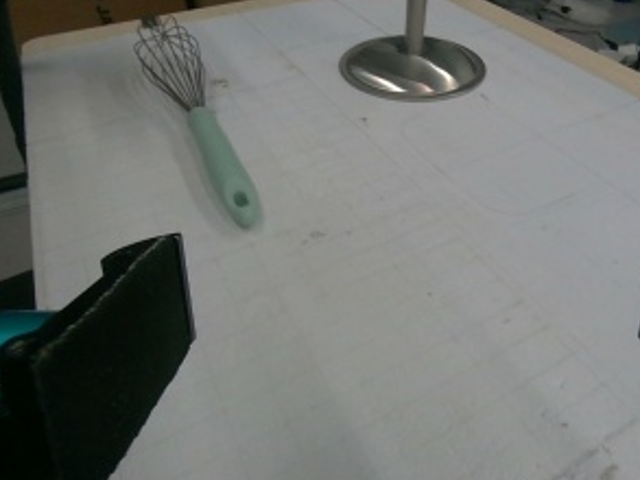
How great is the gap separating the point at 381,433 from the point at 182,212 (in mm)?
200

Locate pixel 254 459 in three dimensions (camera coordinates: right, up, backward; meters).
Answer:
(-0.028, -0.096, -0.212)

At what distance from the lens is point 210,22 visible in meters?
0.586

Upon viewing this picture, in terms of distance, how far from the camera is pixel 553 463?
0.648 feet

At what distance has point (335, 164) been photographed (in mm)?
363

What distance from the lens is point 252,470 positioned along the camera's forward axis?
0.208m

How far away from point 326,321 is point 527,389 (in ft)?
0.352

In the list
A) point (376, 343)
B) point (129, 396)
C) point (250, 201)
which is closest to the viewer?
point (129, 396)

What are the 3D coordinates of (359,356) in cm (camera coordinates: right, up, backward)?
(2.1, -6.0, -24.4)

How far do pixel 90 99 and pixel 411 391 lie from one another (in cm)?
40.2

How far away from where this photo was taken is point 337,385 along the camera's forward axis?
233mm

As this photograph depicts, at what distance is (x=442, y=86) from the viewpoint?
0.435m

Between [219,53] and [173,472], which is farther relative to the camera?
[219,53]

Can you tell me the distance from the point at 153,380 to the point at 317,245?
0.742 ft

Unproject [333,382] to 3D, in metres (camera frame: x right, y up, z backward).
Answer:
(0.007, -0.070, -0.234)

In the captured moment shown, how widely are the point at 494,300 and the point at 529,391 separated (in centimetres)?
5.6

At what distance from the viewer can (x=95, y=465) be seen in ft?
0.212

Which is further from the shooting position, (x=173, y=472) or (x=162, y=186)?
(x=162, y=186)

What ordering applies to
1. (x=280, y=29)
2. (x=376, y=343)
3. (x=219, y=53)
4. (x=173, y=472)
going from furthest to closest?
(x=280, y=29)
(x=219, y=53)
(x=376, y=343)
(x=173, y=472)

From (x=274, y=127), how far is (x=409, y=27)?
172 millimetres

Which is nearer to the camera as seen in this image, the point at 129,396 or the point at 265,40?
the point at 129,396

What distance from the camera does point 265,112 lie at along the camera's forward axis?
0.426 metres

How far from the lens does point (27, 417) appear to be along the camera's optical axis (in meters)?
0.057
